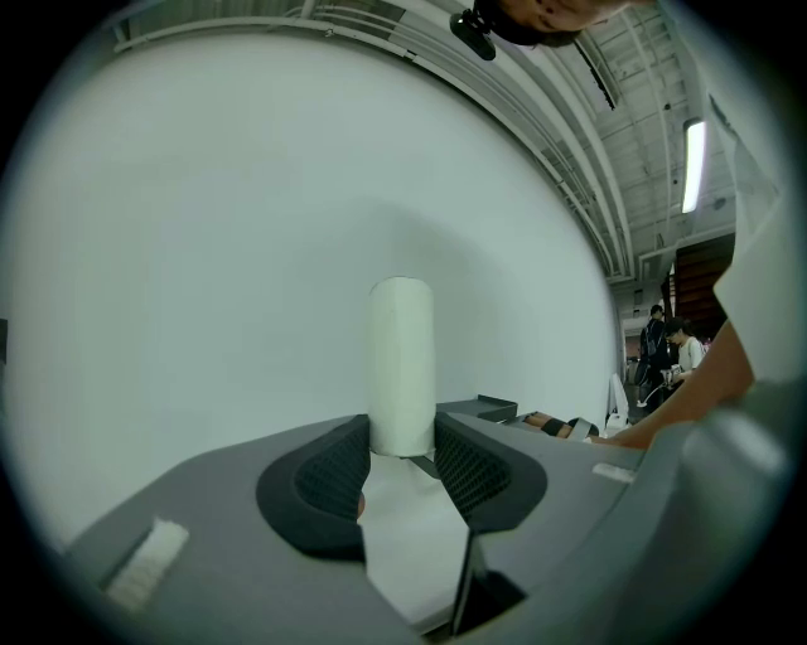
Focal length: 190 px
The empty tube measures 39 mm across.
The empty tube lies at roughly 103 mm from the camera.
